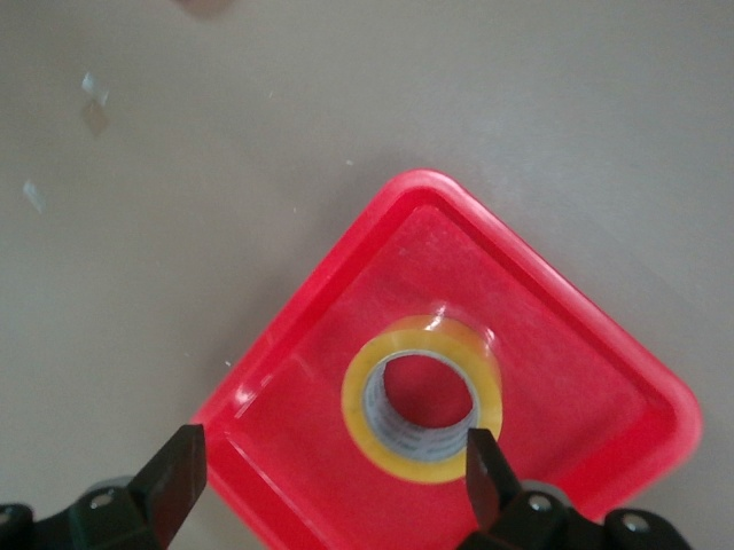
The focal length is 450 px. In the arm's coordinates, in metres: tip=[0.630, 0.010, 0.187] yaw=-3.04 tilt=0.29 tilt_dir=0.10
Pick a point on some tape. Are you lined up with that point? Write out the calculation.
Tape: pixel (416, 453)
Going straight down, the gripper lands at: (411, 342)
Offset right in the image: about 0.001 m
Offset up in the image: about -0.086 m
Image right, in the arm's axes = (cos(yaw), sin(yaw)) = (cos(-3.04), sin(-3.04)) = (-0.995, -0.101)
Image up, in the arm's axes = (-sin(yaw), cos(yaw)) = (0.101, -0.995)
Move = offset right * image right + offset up * image up = 0.001 * (-0.995, -0.101) + (-0.086) * (0.101, -0.995) = (-0.010, 0.085) m
Goal = tip + move = (0.630, 0.010) + (-0.010, 0.085) = (0.620, 0.095) m
Distance to move = sqrt((-0.010)^2 + 0.085^2) = 0.086 m
Lined up (within 0.02 m)? 0.086 >= 0.02, so no
